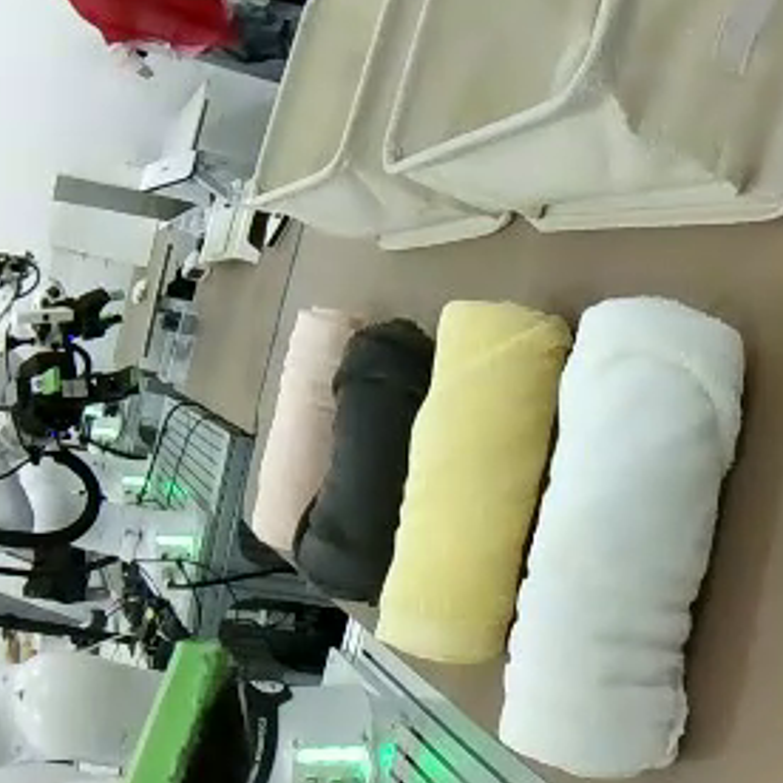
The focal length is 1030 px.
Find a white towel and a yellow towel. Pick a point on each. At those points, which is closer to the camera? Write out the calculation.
White towel: at (653, 375), depth ≈ 42.7 cm
Yellow towel: at (478, 458), depth ≈ 57.6 cm
Depths: 42.7 < 57.6
Closer to the camera: white towel
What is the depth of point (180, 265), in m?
3.151
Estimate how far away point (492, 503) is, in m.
0.578
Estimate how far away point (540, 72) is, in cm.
67.4
